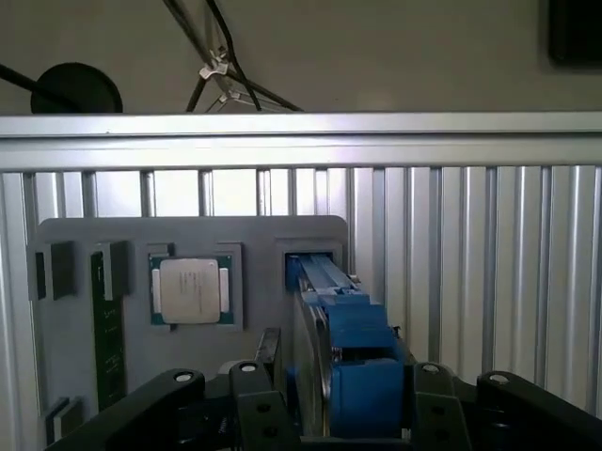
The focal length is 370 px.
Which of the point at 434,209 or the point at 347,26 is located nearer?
the point at 434,209

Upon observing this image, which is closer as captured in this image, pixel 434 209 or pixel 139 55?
pixel 434 209

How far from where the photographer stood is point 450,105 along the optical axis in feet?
3.62

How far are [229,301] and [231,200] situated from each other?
0.07m

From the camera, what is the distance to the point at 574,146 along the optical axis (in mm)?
270

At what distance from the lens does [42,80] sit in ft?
3.37

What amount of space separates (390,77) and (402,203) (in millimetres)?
953

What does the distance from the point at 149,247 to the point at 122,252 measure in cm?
1.6

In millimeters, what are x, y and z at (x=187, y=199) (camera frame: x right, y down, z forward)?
(-77, -21, 255)

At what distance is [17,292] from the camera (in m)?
0.25

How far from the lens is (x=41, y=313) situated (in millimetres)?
249

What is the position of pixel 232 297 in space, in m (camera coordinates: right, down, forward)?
(-0.044, 0.043, 0.241)

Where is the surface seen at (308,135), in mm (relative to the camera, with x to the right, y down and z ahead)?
(6, -66, 259)

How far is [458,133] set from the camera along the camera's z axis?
0.27 m

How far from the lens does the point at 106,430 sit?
0.08m

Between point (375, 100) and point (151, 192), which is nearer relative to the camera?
point (151, 192)

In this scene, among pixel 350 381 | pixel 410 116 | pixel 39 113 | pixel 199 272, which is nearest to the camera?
pixel 350 381

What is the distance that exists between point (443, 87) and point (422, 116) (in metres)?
0.96

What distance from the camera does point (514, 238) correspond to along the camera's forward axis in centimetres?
26.8

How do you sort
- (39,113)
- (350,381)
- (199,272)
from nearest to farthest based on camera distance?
1. (350,381)
2. (199,272)
3. (39,113)

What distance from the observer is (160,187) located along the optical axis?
254mm

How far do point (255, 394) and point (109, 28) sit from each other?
4.219 feet

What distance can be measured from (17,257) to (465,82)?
3.880 feet
